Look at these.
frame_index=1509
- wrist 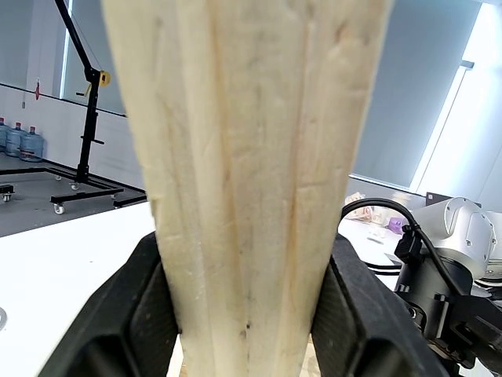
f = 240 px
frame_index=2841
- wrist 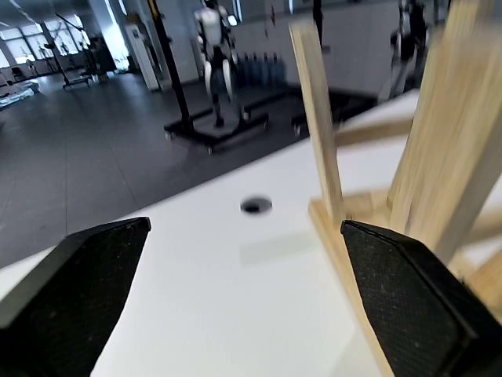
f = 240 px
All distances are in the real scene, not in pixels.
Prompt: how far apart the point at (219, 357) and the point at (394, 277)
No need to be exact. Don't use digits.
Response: twenty-three centimetres

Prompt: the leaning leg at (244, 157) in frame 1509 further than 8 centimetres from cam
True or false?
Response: false

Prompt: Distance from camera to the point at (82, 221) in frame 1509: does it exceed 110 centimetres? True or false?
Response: false

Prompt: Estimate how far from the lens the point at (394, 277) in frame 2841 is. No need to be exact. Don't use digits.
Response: seven centimetres

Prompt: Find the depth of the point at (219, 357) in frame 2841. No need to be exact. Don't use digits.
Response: twenty-four centimetres

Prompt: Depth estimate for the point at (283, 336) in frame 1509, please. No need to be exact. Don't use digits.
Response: seven centimetres

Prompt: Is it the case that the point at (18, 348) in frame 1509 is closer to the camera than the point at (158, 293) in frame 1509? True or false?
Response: false

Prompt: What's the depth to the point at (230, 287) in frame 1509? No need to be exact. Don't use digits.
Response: six centimetres

